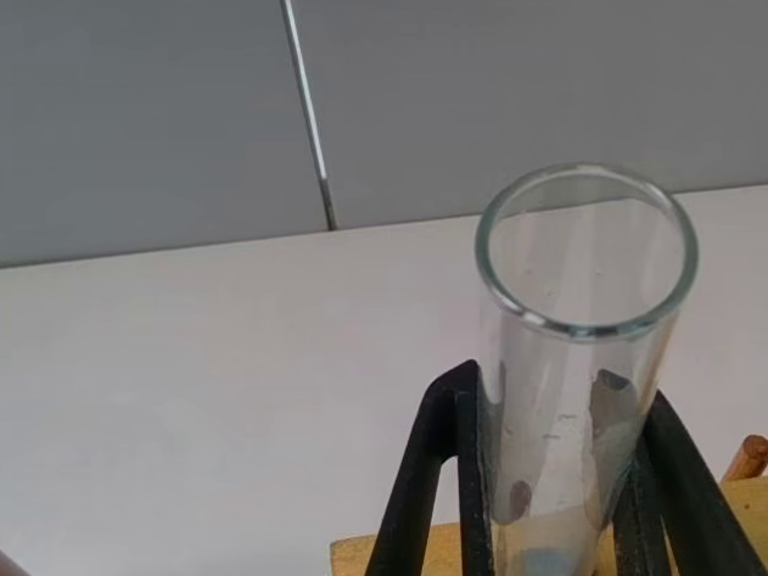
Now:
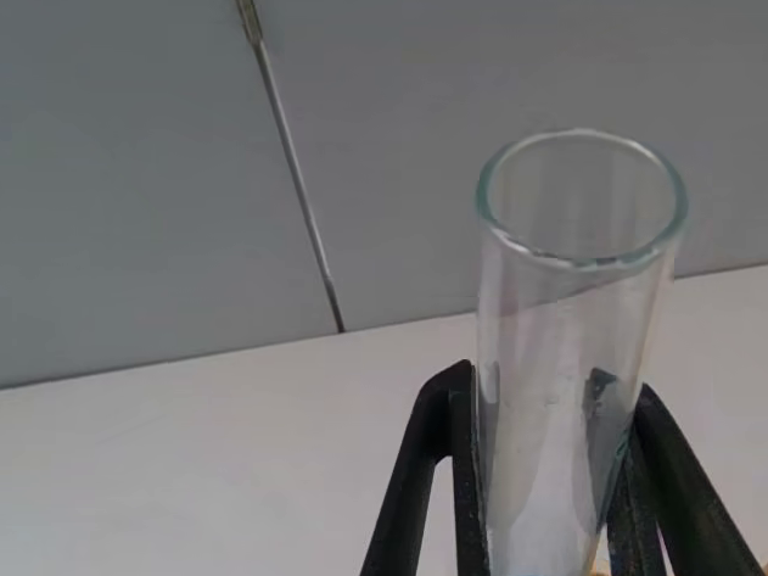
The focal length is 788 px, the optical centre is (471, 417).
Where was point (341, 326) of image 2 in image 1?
[332, 224]
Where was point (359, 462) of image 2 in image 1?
[348, 366]
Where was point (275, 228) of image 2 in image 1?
[264, 87]
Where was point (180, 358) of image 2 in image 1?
[151, 253]
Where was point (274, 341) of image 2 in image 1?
[258, 239]
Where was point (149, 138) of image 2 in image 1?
out of view
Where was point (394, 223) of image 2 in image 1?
[400, 92]
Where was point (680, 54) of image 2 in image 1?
out of view
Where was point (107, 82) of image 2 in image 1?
out of view
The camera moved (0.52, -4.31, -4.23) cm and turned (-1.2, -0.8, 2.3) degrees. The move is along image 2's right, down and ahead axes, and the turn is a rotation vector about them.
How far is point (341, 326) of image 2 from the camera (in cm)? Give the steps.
Match in image 1: (332, 224)
Lens distortion: small
Corrected for the turn = (332, 224) rotated by (1.2, 0.8, -2.3) degrees = (335, 212)
Parallax in y = 212 - 326 = -114 px
Pixels from centre = 212 - 417 = -205 px
Depth = (focal length * move down - pixels from centre * move ahead) / parallax = (788 * (-4.31) - (-205) * (-4.23)) / (-114) = (-3396.28 - 867.15) / (-114) = -4263.43 / (-114) = 37.4 cm
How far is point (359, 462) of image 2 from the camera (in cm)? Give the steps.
Match in image 1: (348, 366)
Lens distortion: small
Corrected for the turn = (348, 366) rotated by (1.2, 0.8, -2.3) degrees = (357, 354)
Parallax in y = 354 - 462 = -108 px
Pixels from centre = 354 - 417 = -63 px
Depth = (focal length * move down - pixels from centre * move ahead) / parallax = (788 * (-4.31) - (-63) * (-4.23)) / (-108) = (-3396.28 - 266.49) / (-108) = -3662.77 / (-108) = 33.9 cm
